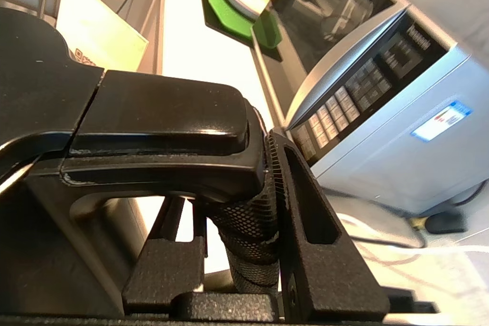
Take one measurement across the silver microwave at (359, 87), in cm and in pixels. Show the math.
Real size ≈ 58.3 cm
Endpoints: (266, 7), (474, 185)
Size in the image = √((474 − 266)² + (185 − 7)²) = 274 px
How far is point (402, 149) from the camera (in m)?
0.464
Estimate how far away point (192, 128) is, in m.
0.081
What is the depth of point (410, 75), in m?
0.362
